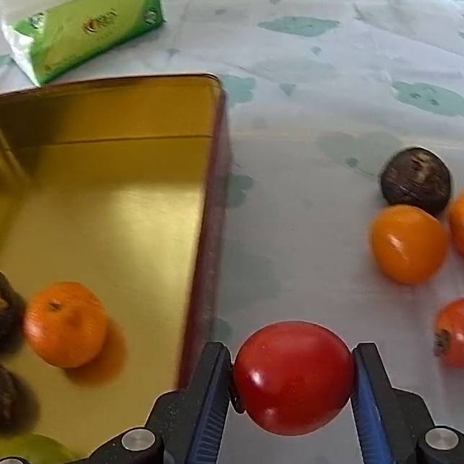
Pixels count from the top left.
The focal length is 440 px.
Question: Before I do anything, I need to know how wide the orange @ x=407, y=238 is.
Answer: Around 0.04 meters.

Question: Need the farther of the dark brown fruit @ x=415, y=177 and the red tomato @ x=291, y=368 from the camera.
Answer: The dark brown fruit.

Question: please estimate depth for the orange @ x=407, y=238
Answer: Around 0.20 meters.

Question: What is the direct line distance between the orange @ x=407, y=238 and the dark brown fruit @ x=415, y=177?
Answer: Around 0.05 meters.

